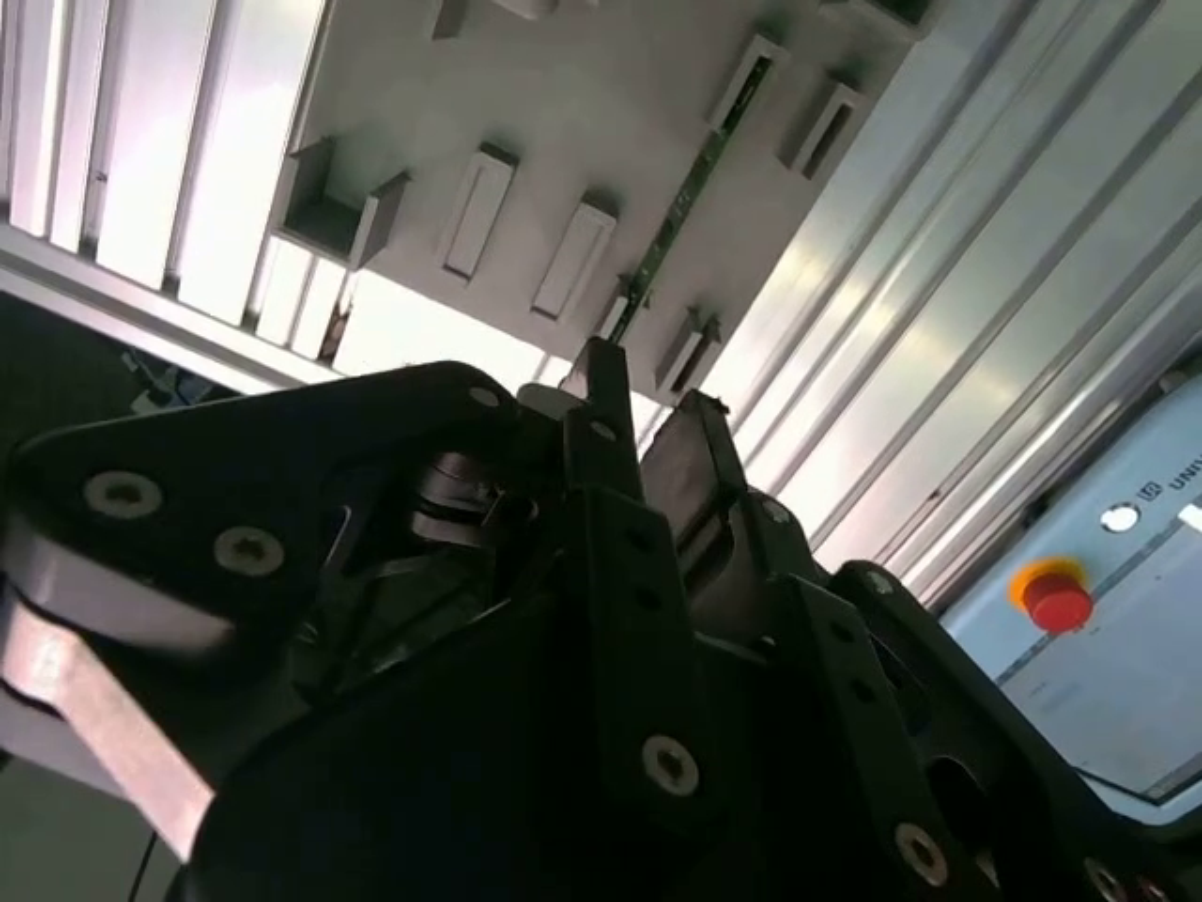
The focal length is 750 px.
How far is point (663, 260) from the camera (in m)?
0.33
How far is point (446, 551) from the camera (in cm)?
11.0
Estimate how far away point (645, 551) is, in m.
0.09
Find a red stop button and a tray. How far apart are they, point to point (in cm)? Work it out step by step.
Red stop button: at (1056, 598), depth ≈ 35.9 cm
Tray: at (566, 113), depth ≈ 30.1 cm
Offset in the image plane ≈ 31.6 cm
Depth offset = 35.9 - 30.1 = 5.8 cm
Straight-line distance = sqrt(offset in the image plane^2 + depth offset^2) = sqrt(31.6^2 + 5.8^2) = 32.1 cm
